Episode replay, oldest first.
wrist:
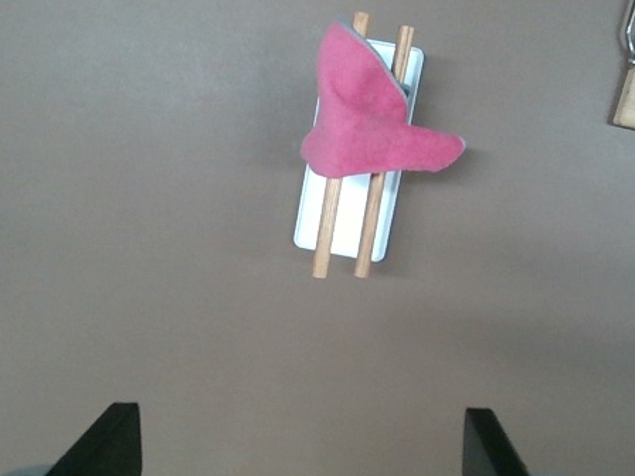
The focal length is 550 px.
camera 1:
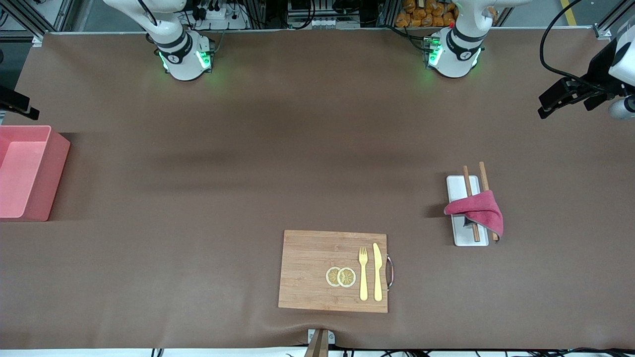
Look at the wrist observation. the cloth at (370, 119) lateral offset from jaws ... Right by 0.039 m
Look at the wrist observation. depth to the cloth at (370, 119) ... 0.491 m
